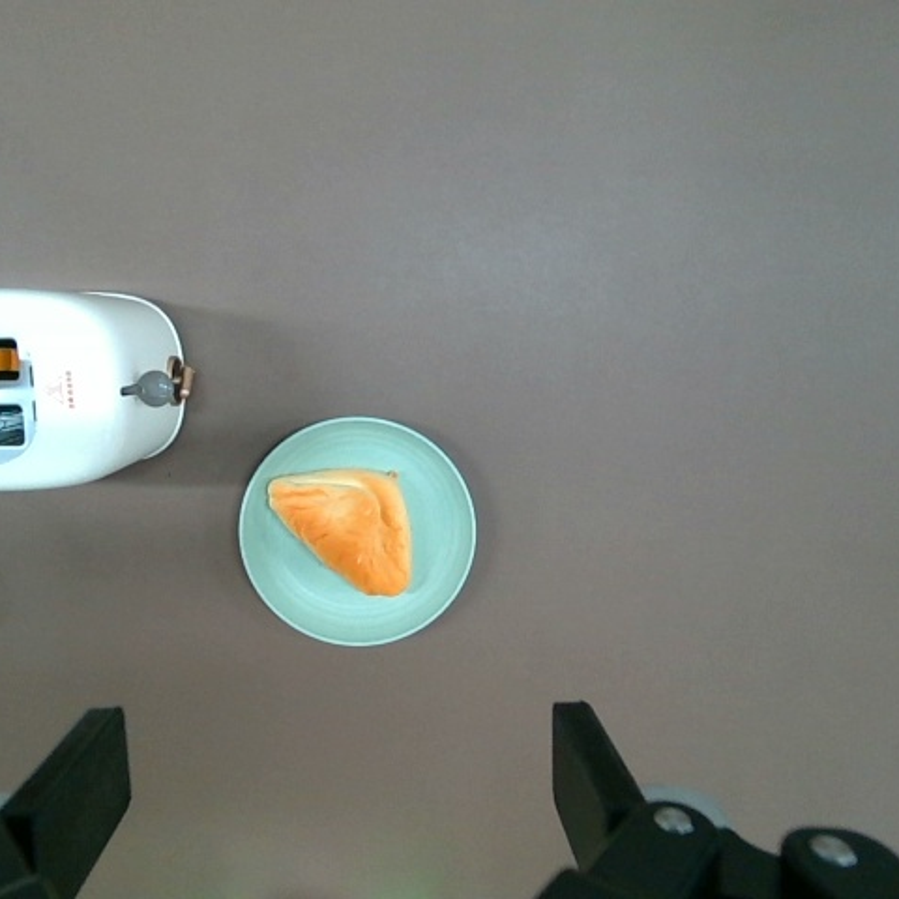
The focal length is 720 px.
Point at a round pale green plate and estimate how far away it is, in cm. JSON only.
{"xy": [298, 589], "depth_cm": 62.5}
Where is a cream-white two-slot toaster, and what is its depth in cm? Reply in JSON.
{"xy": [87, 403], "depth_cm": 45.0}
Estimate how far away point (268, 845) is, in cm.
67.4
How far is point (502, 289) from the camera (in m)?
0.599
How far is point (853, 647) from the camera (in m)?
0.649
